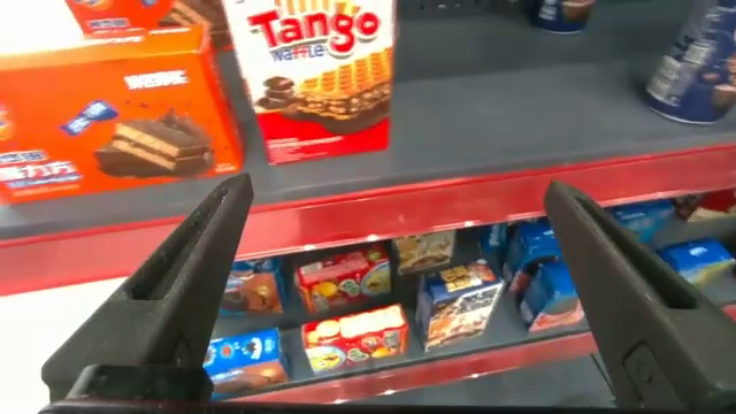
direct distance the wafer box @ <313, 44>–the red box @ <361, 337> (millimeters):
404
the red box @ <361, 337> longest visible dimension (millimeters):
142
